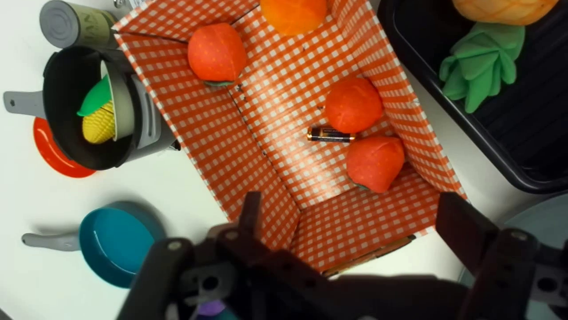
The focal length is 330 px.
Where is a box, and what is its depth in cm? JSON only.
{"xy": [239, 123], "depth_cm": 34.8}
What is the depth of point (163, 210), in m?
0.414
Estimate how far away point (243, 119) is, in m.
0.358
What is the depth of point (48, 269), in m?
0.488
